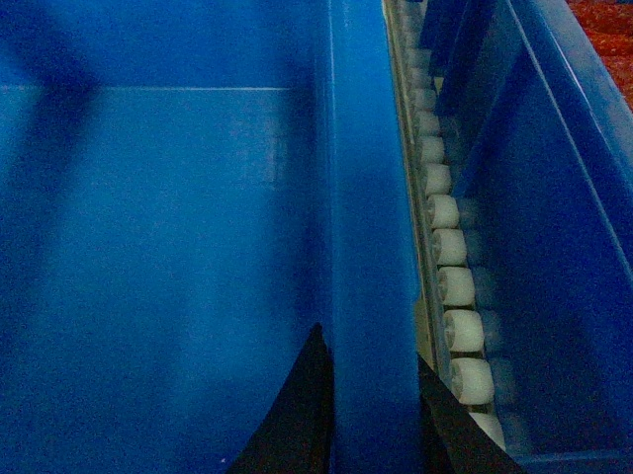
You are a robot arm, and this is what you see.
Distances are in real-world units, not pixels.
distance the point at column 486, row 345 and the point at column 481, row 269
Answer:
Measured point to point, the point at column 486, row 345 and the point at column 481, row 269 are 55 millimeters apart.
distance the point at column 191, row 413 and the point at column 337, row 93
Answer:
Measured point to point, the point at column 191, row 413 and the point at column 337, row 93 are 180 millimeters apart.
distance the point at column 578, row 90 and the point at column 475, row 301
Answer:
Measured point to point, the point at column 578, row 90 and the point at column 475, row 301 are 175 millimeters apart.
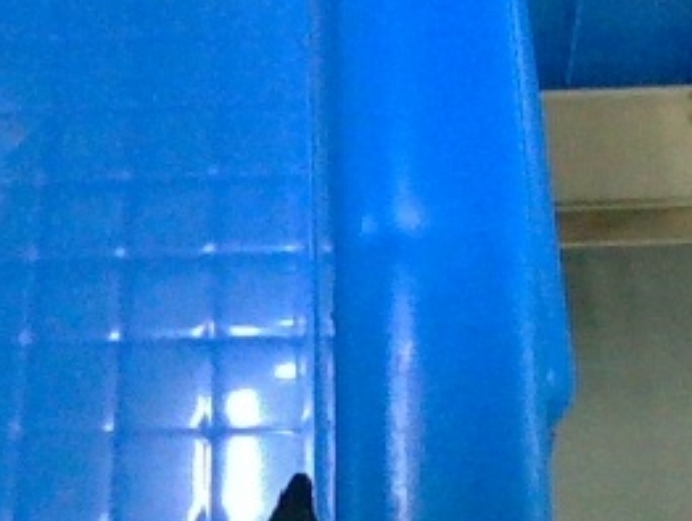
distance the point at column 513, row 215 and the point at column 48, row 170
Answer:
Measured point to point, the point at column 513, row 215 and the point at column 48, row 170 are 200 millimeters apart.
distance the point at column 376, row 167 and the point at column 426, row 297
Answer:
Measured point to point, the point at column 376, row 167 and the point at column 426, row 297 are 12 millimeters apart.
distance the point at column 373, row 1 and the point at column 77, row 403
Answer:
Measured point to point, the point at column 373, row 1 and the point at column 77, row 403 are 167 millimeters apart.
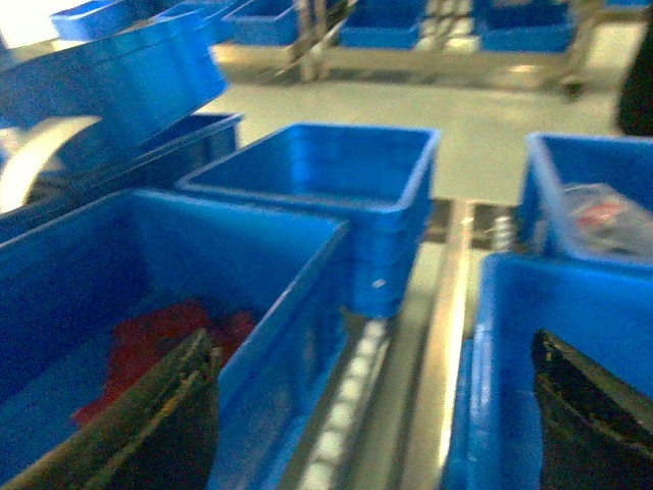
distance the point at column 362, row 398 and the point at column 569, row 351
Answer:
Measured point to point, the point at column 362, row 398 and the point at column 569, row 351 are 410 millimeters apart.
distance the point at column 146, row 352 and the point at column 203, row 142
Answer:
Measured point to point, the point at column 146, row 352 and the point at column 203, row 142 are 487 millimeters apart.
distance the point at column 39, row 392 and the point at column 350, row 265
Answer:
Measured point to point, the point at column 39, row 392 and the point at column 350, row 265 are 395 millimeters apart.
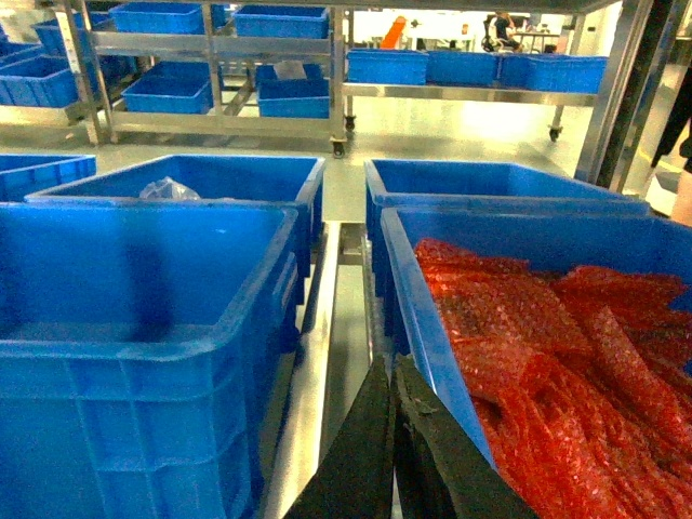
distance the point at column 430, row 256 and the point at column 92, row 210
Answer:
Measured point to point, the point at column 430, row 256 and the point at column 92, row 210 are 400 millimeters apart.
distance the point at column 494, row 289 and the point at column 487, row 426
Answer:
Measured point to point, the point at column 494, row 289 and the point at column 487, row 426 are 200 millimeters apart.
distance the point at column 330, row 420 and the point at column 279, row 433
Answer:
Measured point to point, the point at column 330, row 420 and the point at column 279, row 433 are 75 millimeters apart.
